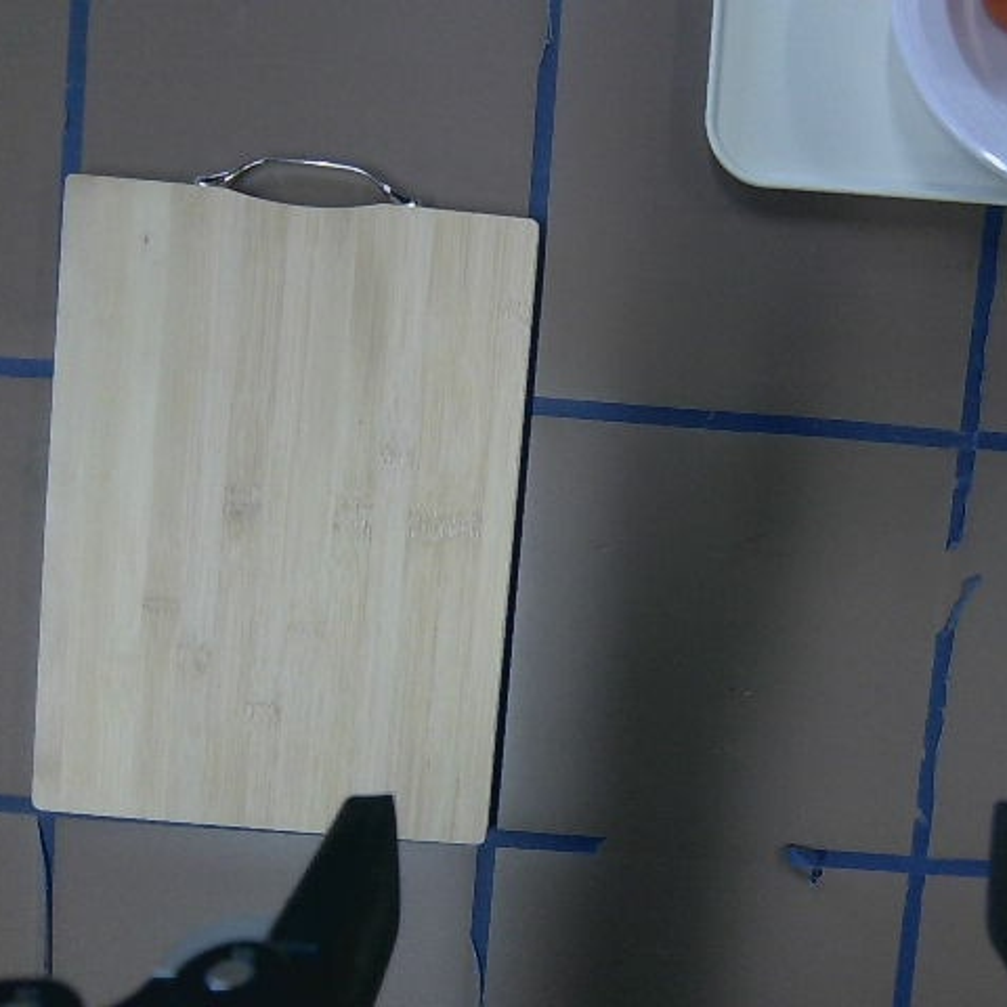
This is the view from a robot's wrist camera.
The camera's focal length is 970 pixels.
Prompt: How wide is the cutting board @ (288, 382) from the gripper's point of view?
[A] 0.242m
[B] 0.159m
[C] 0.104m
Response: A

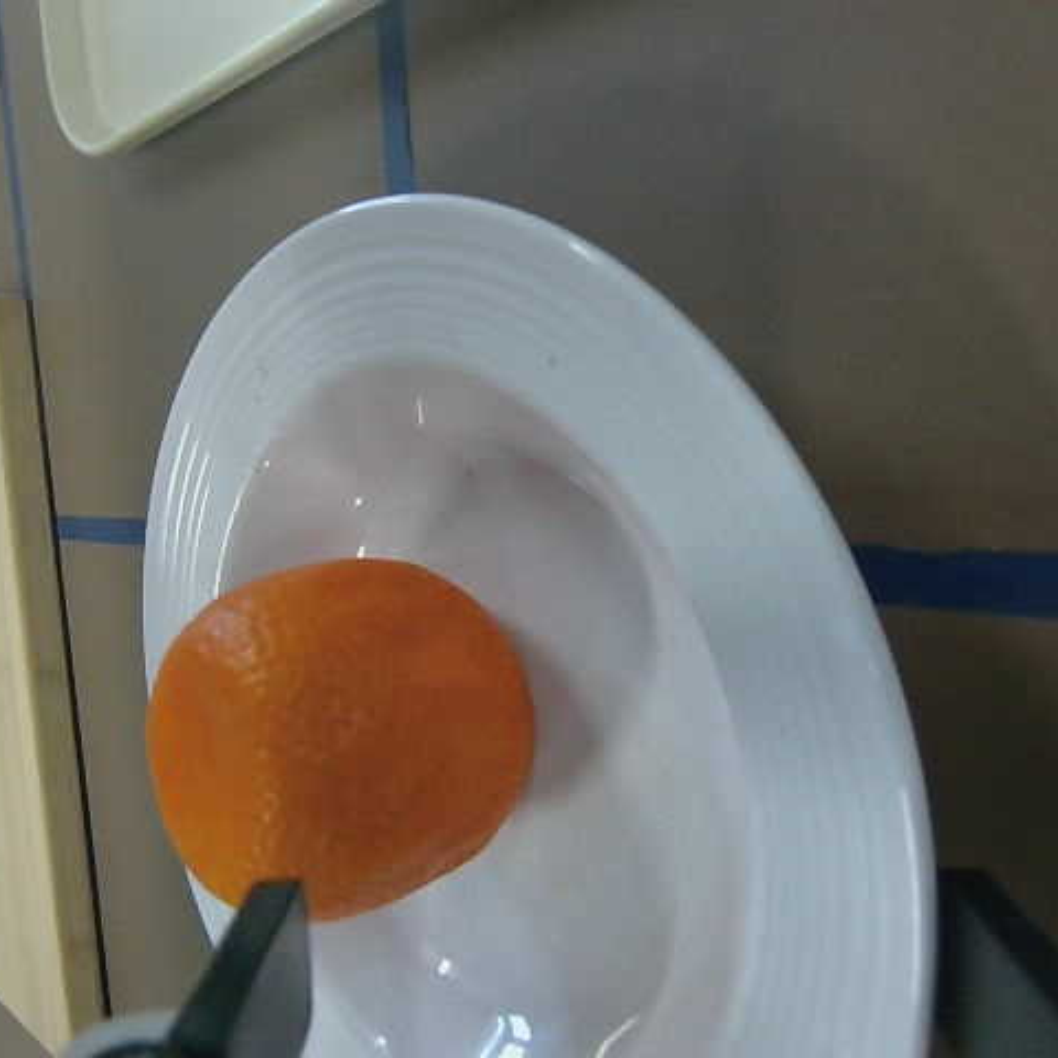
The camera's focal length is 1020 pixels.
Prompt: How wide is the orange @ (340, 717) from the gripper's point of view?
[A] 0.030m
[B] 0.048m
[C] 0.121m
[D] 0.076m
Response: D

